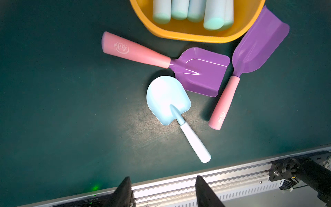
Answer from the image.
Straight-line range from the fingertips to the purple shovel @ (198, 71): 6.9 inches.
